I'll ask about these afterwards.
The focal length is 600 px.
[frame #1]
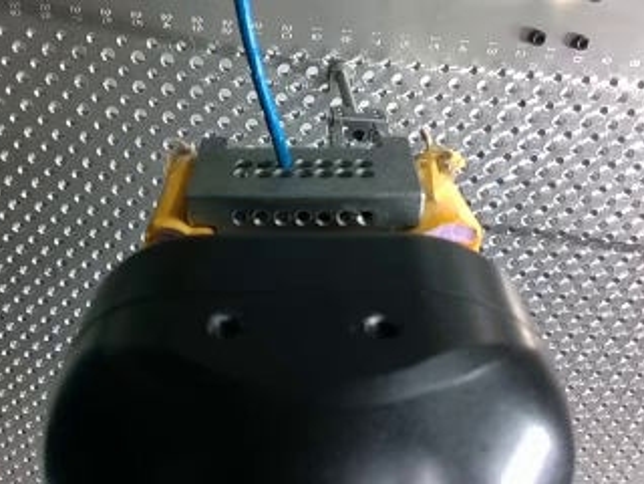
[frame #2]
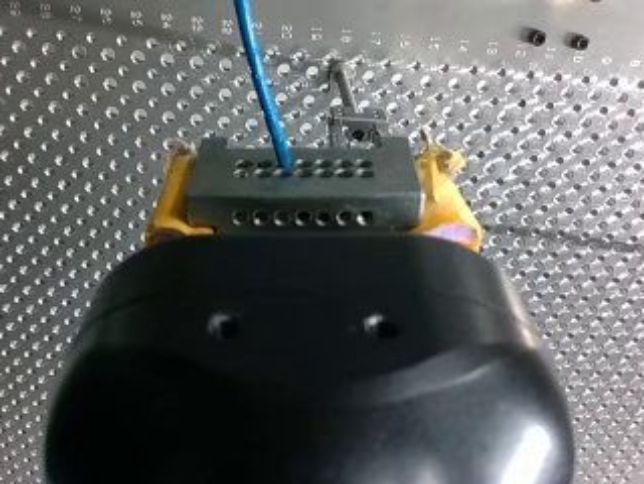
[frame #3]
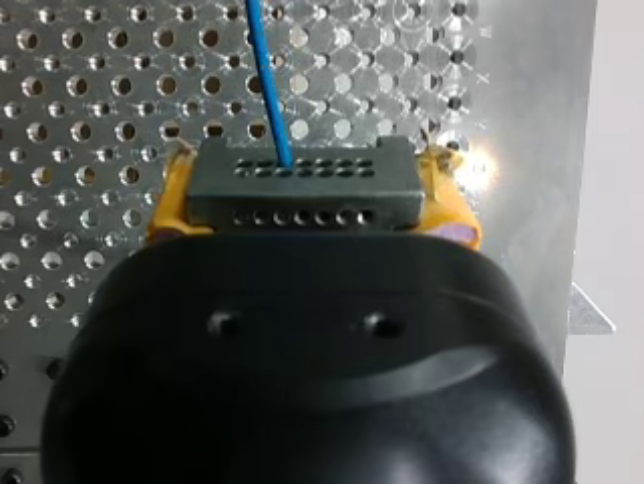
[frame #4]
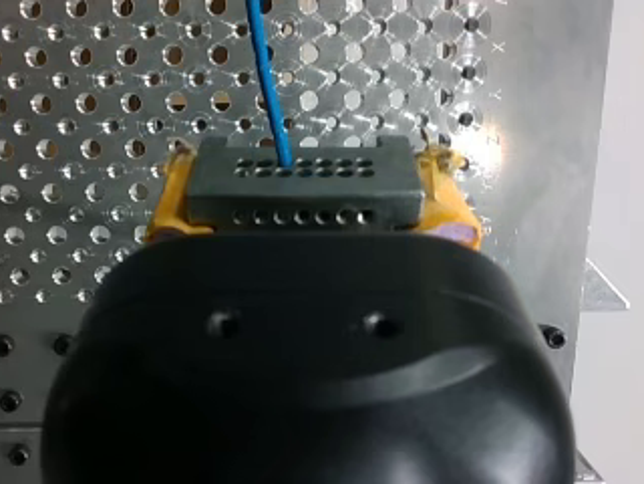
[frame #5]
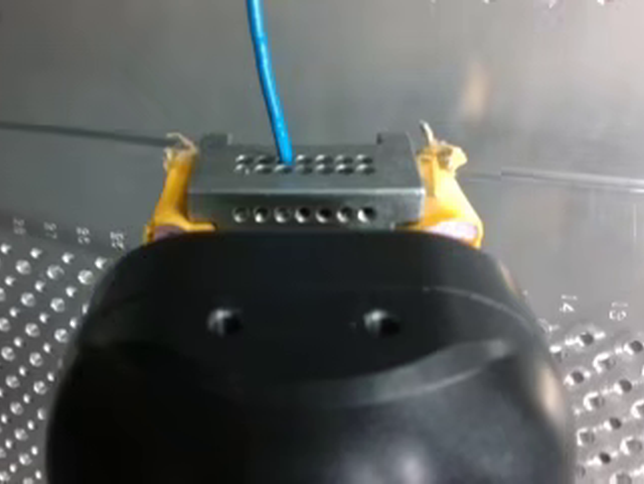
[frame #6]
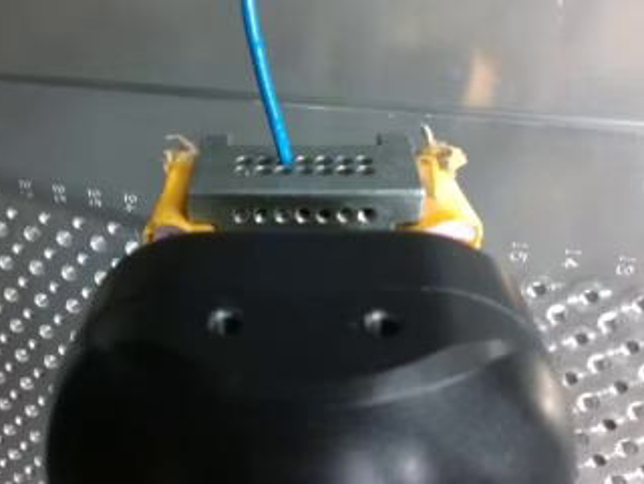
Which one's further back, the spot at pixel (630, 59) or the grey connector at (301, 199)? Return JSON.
{"result": "spot at pixel (630, 59)"}
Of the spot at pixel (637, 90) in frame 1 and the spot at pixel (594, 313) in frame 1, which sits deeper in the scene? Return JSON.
{"result": "spot at pixel (594, 313) in frame 1"}
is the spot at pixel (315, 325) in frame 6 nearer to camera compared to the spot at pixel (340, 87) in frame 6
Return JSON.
{"result": true}
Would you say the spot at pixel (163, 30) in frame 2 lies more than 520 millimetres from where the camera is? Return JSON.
{"result": false}
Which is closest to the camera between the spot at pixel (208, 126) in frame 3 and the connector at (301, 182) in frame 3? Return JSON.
{"result": "connector at (301, 182) in frame 3"}
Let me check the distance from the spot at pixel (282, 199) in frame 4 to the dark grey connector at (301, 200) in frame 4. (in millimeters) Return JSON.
{"result_mm": 4}
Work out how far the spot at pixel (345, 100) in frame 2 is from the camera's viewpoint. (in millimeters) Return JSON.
{"result_mm": 374}
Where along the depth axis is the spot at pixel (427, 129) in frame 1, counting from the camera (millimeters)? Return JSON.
{"result_mm": 449}
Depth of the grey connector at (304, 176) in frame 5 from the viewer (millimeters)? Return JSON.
{"result_mm": 126}
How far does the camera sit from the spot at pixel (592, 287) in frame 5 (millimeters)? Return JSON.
{"result_mm": 265}
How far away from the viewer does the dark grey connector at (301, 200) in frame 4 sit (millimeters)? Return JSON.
{"result_mm": 121}
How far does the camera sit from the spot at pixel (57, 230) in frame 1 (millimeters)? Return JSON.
{"result_mm": 474}
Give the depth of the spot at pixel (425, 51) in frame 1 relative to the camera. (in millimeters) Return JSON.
{"result_mm": 421}
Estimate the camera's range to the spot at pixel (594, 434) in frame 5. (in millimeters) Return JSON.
{"result_mm": 288}
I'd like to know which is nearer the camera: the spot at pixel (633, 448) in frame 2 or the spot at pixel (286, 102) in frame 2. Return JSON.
{"result": "spot at pixel (286, 102) in frame 2"}
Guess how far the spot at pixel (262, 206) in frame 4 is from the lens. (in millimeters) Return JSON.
{"result_mm": 122}
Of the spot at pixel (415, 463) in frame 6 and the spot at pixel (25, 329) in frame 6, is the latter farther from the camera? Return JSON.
{"result": true}
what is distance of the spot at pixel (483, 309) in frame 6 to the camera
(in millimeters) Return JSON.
{"result_mm": 83}
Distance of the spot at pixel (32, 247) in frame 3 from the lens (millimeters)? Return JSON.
{"result_mm": 281}
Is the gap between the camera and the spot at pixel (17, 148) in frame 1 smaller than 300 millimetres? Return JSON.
{"result": false}
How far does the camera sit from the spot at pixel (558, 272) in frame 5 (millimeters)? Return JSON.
{"result_mm": 267}
